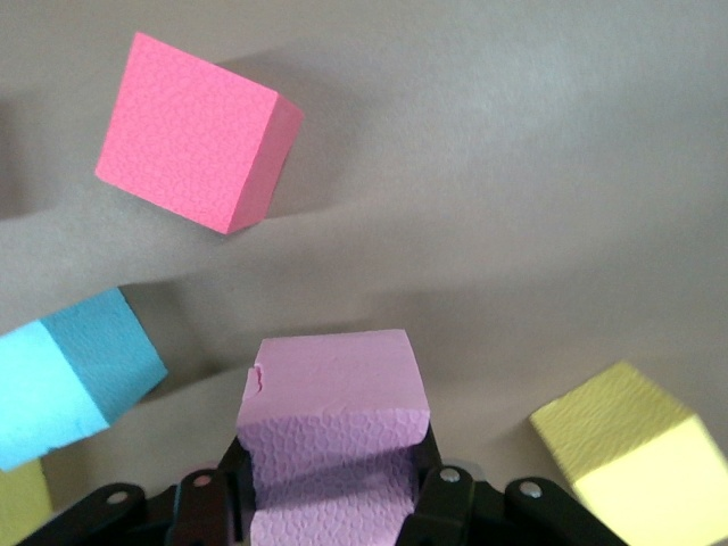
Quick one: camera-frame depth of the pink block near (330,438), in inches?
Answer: ~5.0 in
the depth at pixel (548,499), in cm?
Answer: ~10.3 cm
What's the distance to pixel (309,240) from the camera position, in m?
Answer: ~0.239 m
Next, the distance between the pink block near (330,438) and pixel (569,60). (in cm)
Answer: ~20.8 cm
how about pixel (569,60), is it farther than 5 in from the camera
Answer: yes
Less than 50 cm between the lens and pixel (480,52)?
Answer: yes
